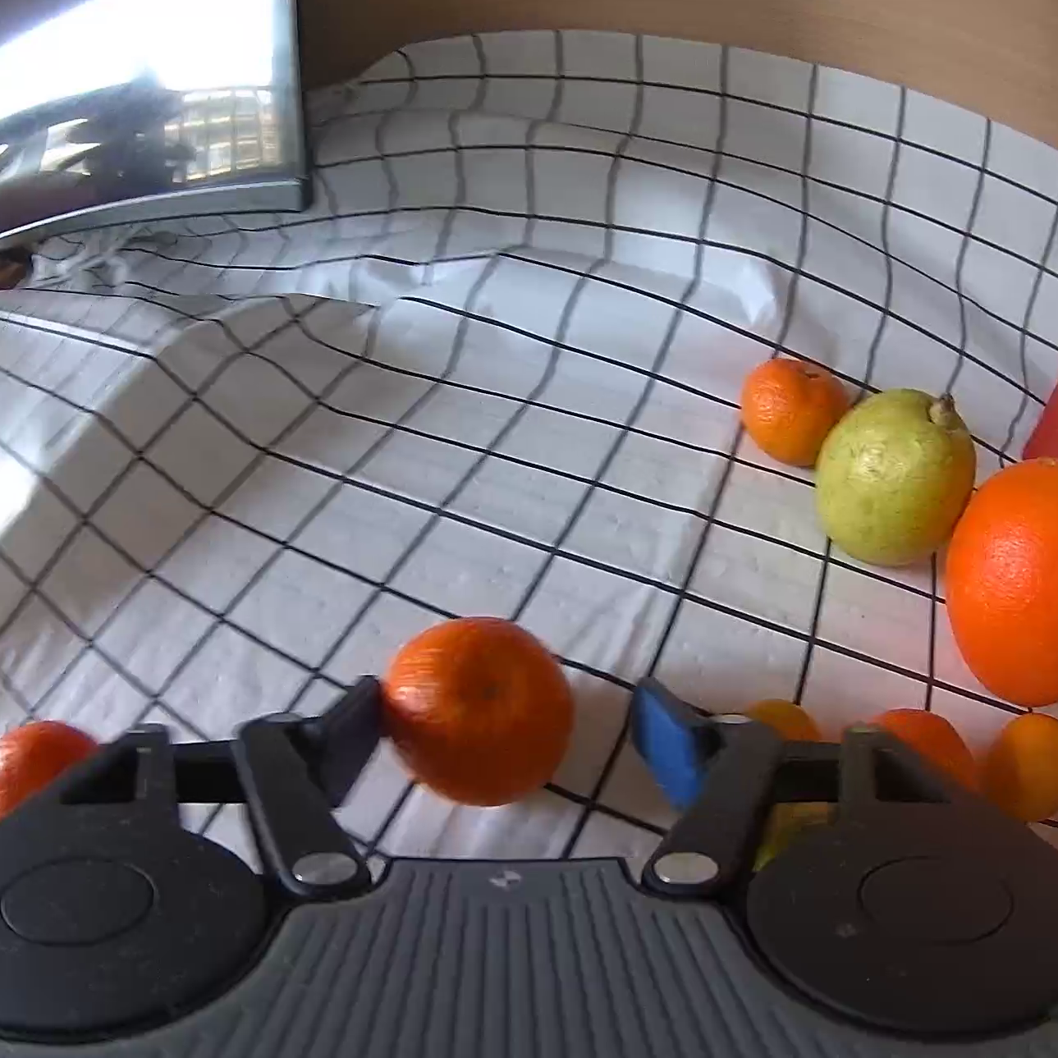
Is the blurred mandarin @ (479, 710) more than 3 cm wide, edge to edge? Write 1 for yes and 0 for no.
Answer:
1
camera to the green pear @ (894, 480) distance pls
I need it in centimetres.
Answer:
Roughly 16.4 cm.
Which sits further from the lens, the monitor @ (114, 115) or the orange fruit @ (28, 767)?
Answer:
Probably the monitor.
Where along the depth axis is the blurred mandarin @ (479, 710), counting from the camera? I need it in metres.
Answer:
0.136 m or so.
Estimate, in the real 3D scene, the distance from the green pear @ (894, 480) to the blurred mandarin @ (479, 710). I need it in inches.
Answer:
Roughly 5.6 in in a straight line.
